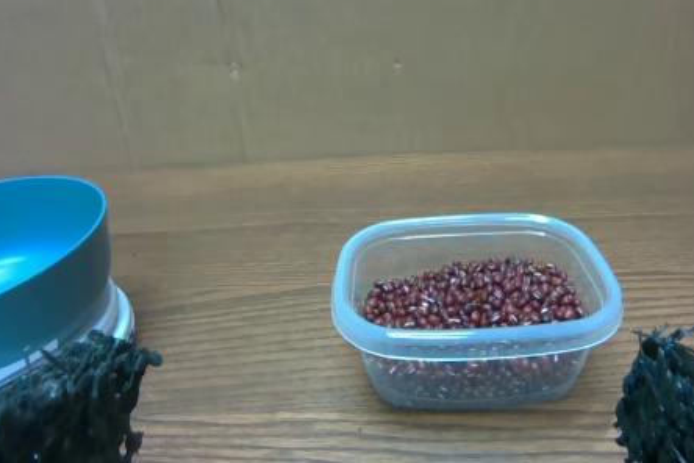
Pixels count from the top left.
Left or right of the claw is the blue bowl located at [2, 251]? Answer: Left, I think.
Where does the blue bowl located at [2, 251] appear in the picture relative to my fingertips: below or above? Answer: The blue bowl located at [2, 251] appears above the fingertips in the picture.
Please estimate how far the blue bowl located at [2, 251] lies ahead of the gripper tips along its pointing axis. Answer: The blue bowl located at [2, 251] is 238 millimeters ahead.
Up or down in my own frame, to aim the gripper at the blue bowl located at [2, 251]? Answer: In the gripper's frame, pointing straight at the blue bowl located at [2, 251] requires the gripper to move down.
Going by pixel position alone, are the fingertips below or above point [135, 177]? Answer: In the picture, the fingertips are below point [135, 177].
